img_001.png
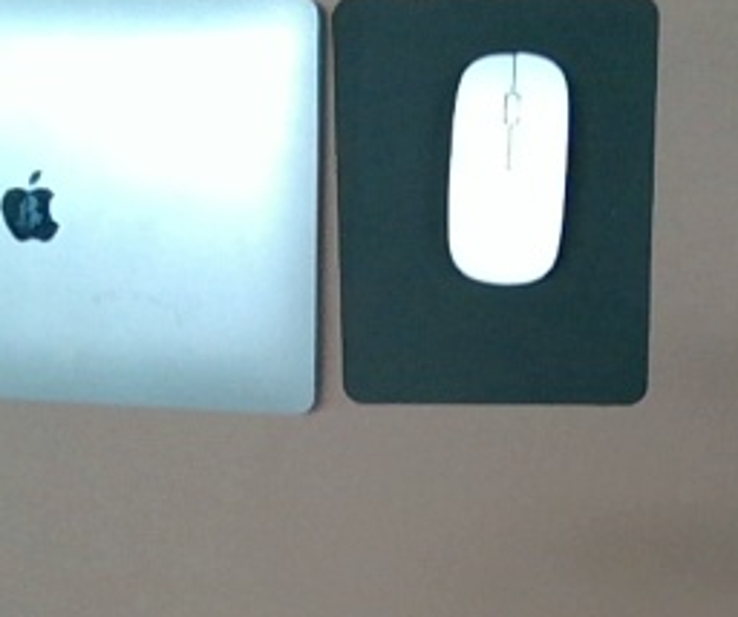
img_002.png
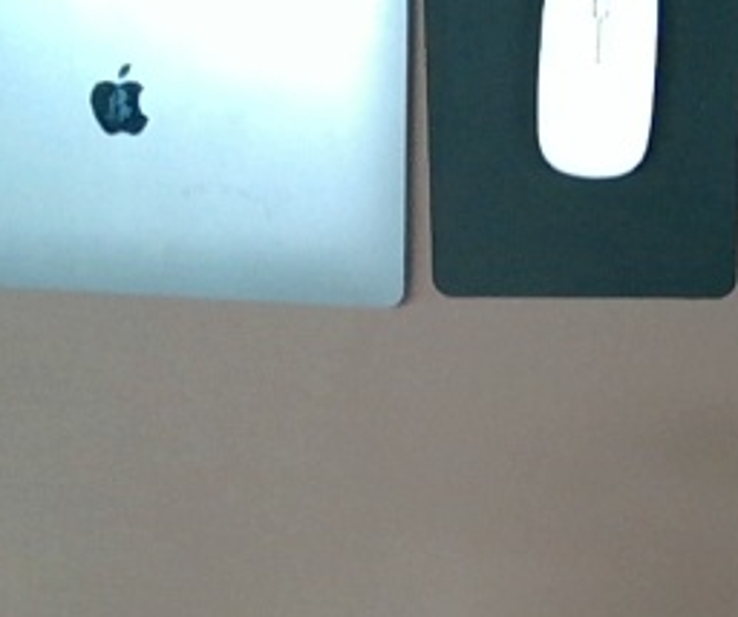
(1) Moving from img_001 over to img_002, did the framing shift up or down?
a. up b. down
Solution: b. down
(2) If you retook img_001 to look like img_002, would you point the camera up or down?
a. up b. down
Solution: b. down
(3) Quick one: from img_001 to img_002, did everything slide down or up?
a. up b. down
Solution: a. up
